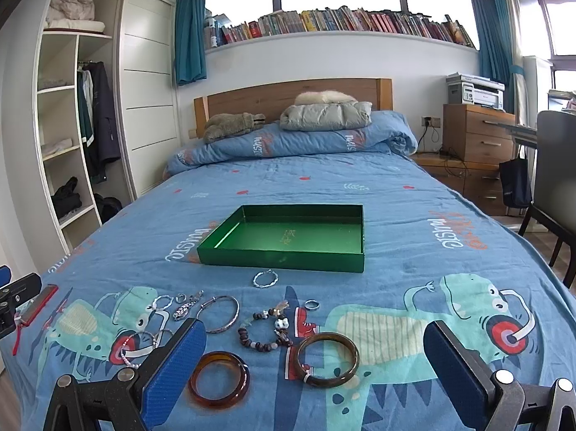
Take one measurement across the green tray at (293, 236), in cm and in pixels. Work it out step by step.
Actual size: about 31.0 cm
Opposite edges: (208, 235), (363, 239)
Size in pixels = sqrt((363 - 208)^2 + (239 - 235)^2) = 155 px
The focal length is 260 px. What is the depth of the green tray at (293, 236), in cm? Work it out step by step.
Depth = focal length * actual size / size in pixels = 260 * 31.0 / 155 = 52.0 cm
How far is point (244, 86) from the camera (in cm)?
168.7
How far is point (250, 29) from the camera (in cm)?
146.6
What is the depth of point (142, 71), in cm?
120.4
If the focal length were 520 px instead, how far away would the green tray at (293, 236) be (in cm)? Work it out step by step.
Depth = focal length * actual size / size in pixels = 520 * 31.0 / 155 = 104.0 cm
